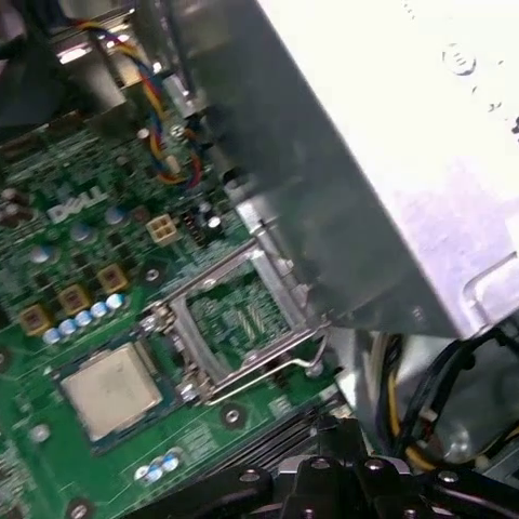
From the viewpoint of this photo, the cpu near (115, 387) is 0.19 metres away.
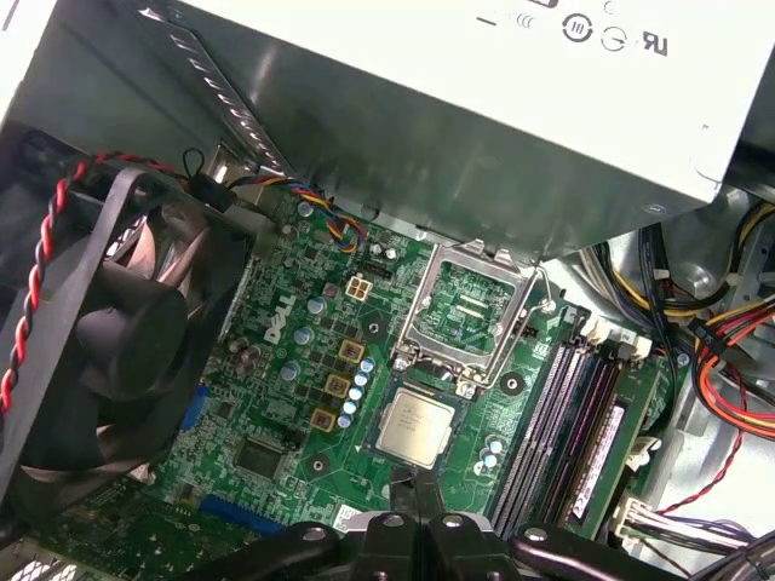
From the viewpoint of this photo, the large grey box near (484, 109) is 0.10 metres away.
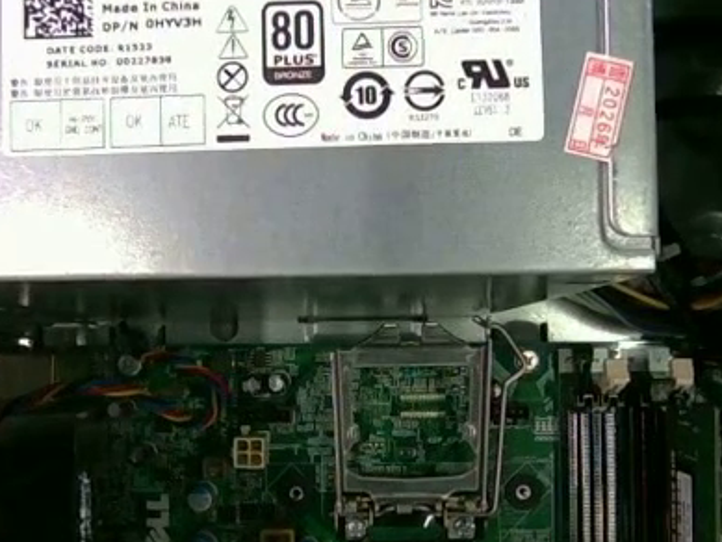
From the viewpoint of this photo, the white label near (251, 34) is 0.10 metres away.
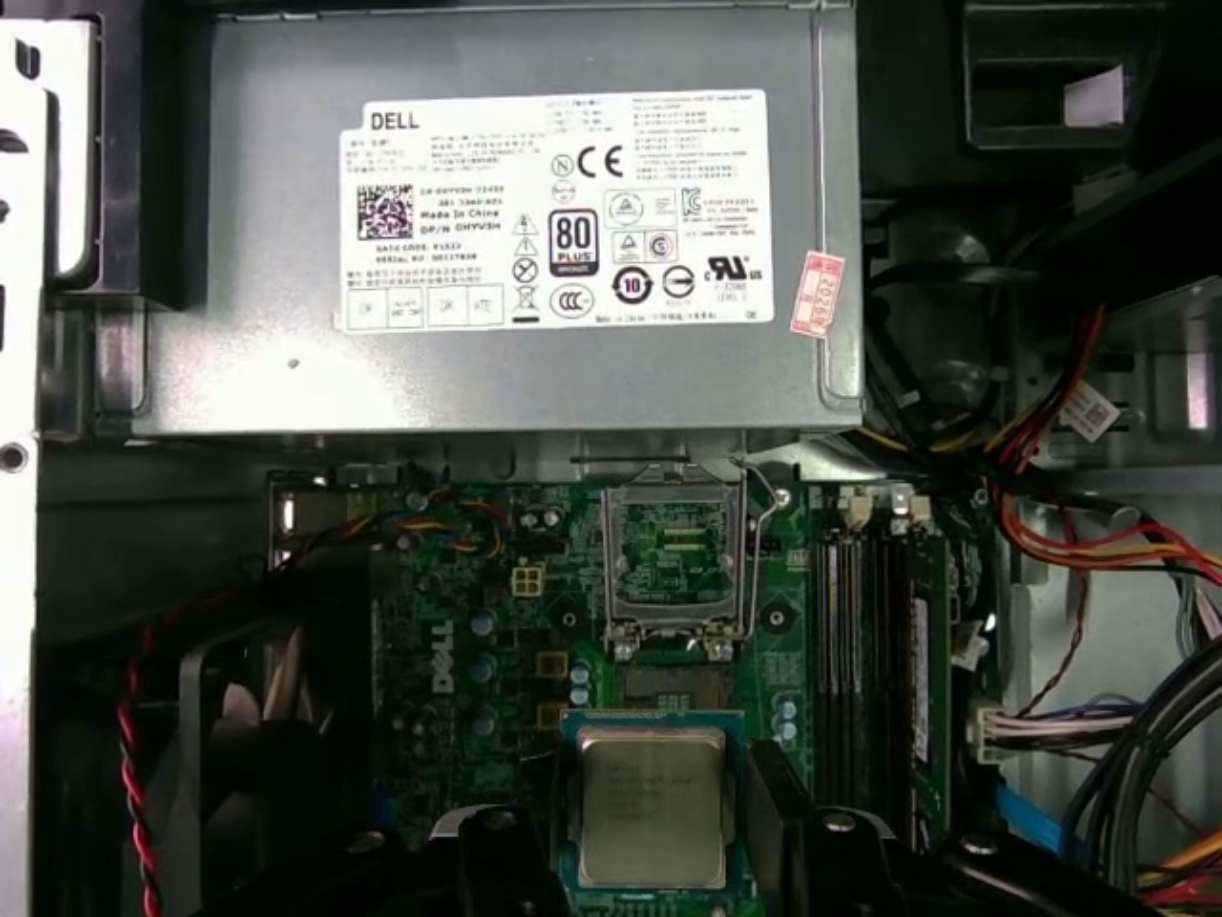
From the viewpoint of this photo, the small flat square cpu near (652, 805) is 0.15 metres away.
